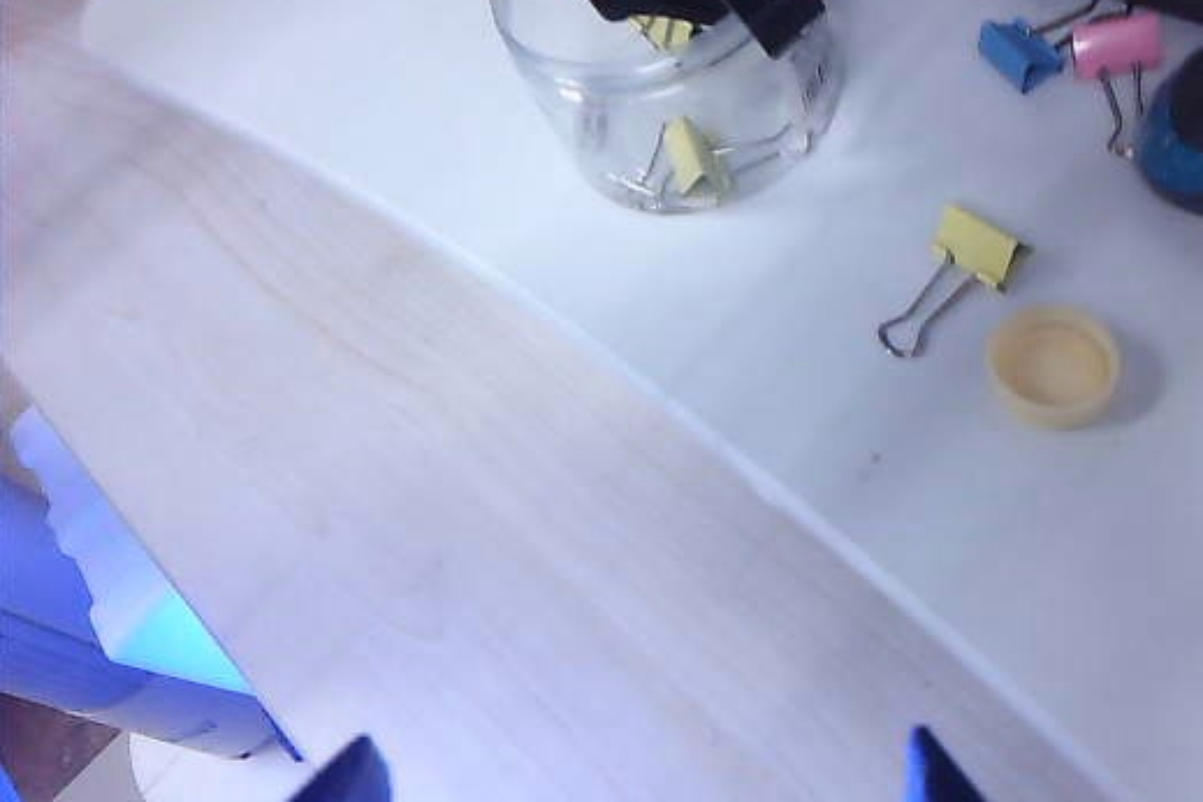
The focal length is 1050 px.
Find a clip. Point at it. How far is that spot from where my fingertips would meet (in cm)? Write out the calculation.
Where the fingertips would meet: at (654, 745), depth: about 9.6 cm
Clip: at (967, 244), depth: about 30.7 cm
Forward = object depth - fingertip depth = 30.7 - 9.6 = 21.1 cm
Right of the fingertips: about 7.2 cm
Down from the fingertips: about -6.3 cm
Distance = sqrt(forward^2 + right^2 + down^2) = sqrt(21.1^2 + 7.2^2 + (-6.3)^2) = 23.2 cm
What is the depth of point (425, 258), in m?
0.453
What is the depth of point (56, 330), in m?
0.487
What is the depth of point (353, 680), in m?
0.359
